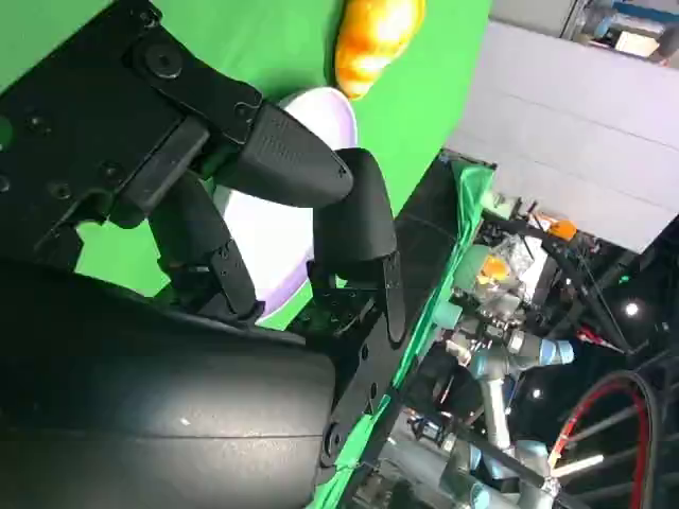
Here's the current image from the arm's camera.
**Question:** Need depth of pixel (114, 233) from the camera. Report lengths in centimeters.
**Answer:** Pixel (114, 233) sits about 24.0 cm away.

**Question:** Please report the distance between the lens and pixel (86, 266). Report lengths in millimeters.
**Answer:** The camera is 234 mm from pixel (86, 266).

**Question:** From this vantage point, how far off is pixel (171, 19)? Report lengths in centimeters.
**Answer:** Looks like 20.8 cm.

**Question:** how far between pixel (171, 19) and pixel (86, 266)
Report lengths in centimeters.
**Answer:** The distance is about 14.1 cm.

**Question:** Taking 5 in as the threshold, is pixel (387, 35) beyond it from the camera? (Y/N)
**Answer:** Y

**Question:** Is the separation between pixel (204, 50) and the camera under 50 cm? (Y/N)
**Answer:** Y

